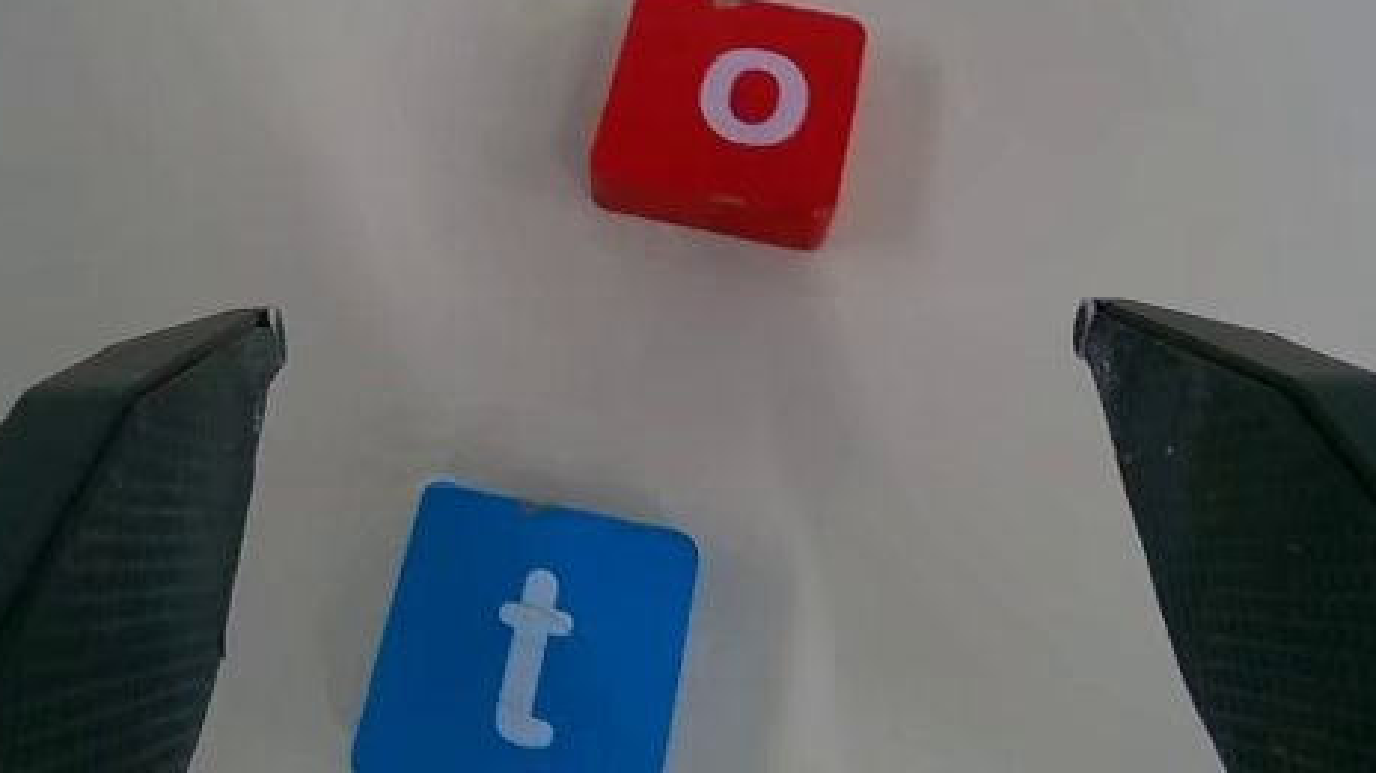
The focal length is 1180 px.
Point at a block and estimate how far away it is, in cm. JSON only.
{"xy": [521, 694], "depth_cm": 12.9}
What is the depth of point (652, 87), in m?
0.163
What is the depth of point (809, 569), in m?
0.149
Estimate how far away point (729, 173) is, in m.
0.157
